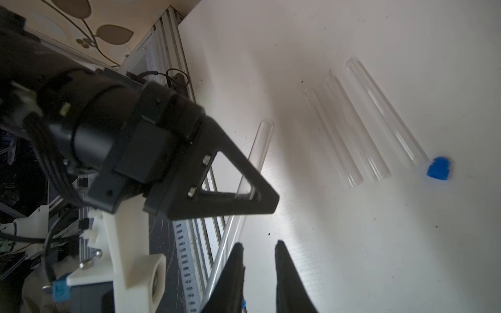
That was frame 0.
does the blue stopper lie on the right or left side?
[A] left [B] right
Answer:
B
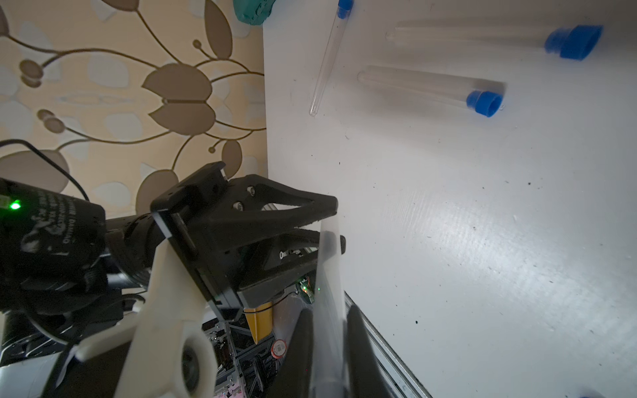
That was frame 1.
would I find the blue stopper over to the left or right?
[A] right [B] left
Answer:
A
